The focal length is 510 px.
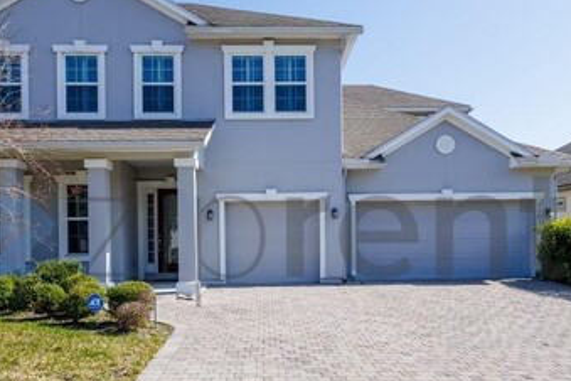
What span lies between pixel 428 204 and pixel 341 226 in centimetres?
278

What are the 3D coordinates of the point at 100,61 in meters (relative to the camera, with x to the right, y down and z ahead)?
(-5.11, -3.49, 14.46)

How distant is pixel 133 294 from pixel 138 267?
21.7 feet

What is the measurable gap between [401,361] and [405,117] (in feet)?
42.1

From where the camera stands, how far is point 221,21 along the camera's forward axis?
49.5 feet

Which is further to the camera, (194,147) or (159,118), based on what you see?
(159,118)

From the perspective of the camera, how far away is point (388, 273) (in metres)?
15.2

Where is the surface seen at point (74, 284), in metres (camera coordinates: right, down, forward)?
(-3.99, 1.79, 9.53)

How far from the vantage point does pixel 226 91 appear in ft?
47.9

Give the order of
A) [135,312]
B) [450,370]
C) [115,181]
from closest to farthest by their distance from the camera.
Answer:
[450,370] → [135,312] → [115,181]

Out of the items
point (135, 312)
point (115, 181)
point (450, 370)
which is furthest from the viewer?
point (115, 181)

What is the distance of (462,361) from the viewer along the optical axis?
21.7 ft

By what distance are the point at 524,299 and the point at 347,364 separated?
6.90 meters

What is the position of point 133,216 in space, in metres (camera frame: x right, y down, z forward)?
(-4.54, 0.82, 15.27)

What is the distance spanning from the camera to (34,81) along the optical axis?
14.3 meters

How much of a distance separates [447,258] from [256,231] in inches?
227

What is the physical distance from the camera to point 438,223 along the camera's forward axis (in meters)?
15.4

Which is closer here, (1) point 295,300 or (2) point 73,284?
(2) point 73,284

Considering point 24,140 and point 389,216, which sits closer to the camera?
point 24,140

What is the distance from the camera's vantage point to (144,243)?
610 inches

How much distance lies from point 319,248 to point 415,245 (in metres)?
2.98

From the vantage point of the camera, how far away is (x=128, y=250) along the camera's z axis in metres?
14.3

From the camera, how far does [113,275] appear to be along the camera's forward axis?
1315cm
